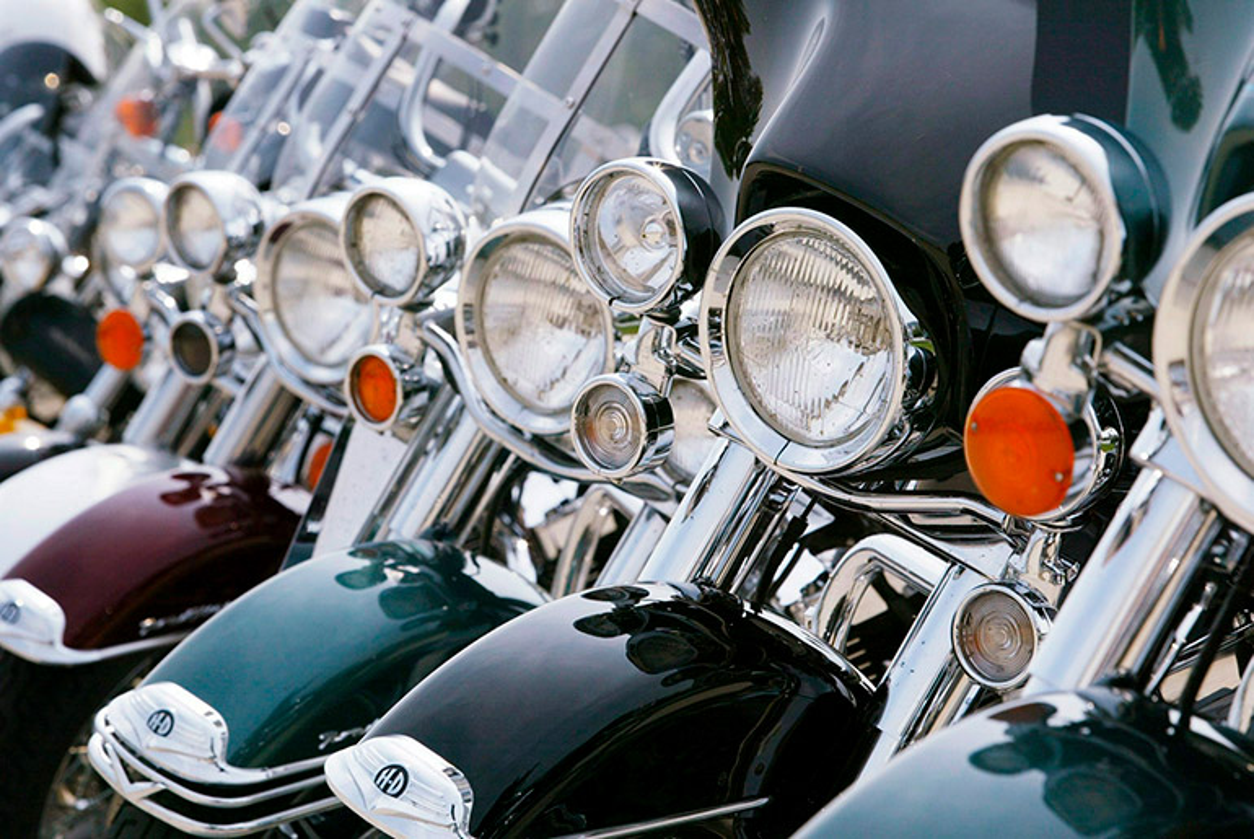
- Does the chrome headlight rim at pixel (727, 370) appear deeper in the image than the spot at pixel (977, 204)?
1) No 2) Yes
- 2
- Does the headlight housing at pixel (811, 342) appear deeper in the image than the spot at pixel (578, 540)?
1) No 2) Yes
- 1
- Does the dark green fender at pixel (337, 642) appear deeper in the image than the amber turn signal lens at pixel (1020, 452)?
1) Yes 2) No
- 1
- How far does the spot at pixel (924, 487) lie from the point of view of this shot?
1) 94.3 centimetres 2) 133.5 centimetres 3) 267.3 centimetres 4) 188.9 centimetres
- 4
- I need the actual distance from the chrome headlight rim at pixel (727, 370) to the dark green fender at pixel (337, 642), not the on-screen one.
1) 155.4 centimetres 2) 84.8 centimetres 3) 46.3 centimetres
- 3
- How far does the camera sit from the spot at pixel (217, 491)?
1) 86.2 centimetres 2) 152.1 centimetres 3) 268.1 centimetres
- 3
